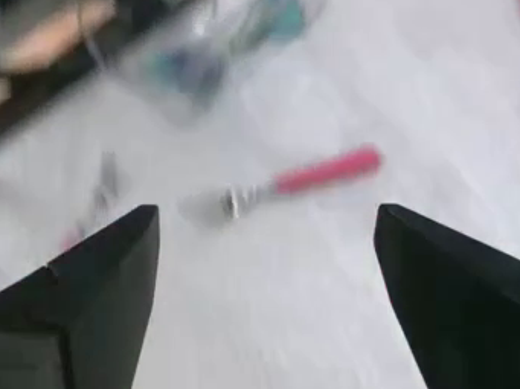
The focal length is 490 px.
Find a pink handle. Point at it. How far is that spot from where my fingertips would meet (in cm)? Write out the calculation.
Where the fingertips would meet: at (266, 222), depth: about 10.9 cm
Pink handle: at (357, 163), depth: about 43.8 cm
Ahead = object depth - fingertip depth = 43.8 - 10.9 = 32.9 cm
Right of the fingertips: about 11.4 cm
Down from the fingertips: about 0.4 cm
Straight-line distance = sqrt(ahead^2 + right^2 + down^2) = sqrt(32.9^2 + 11.4^2 + 0.4^2) = 34.8 cm
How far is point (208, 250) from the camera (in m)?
0.470
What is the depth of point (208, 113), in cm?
55.2
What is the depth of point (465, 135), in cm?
41.3
